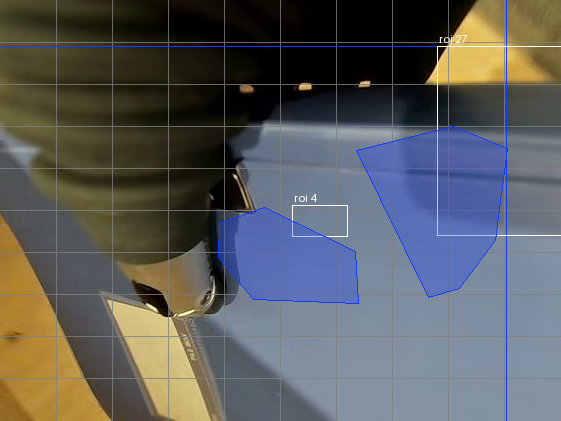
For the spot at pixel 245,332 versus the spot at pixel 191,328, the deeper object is the spot at pixel 191,328.
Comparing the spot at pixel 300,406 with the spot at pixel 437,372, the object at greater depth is the spot at pixel 300,406.
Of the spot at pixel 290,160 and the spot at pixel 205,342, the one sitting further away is the spot at pixel 205,342.
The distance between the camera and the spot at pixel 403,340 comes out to 8.2 cm.
